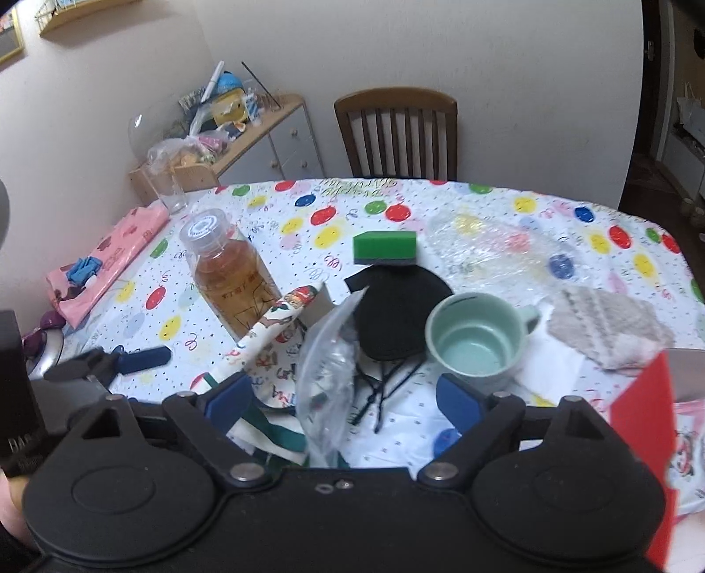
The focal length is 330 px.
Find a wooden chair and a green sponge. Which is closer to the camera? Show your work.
Wooden chair: pixel (396, 128), depth ~ 104.8 cm
Green sponge: pixel (385, 246), depth ~ 34.1 cm
Compare the depths: 34.1 < 104.8
Closer to the camera: green sponge
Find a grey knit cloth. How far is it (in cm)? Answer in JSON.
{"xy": [608, 326], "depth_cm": 27.7}
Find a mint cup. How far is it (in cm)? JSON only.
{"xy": [476, 339], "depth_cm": 30.8}
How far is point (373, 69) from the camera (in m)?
0.911
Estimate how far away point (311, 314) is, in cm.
31.2
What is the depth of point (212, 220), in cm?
24.6
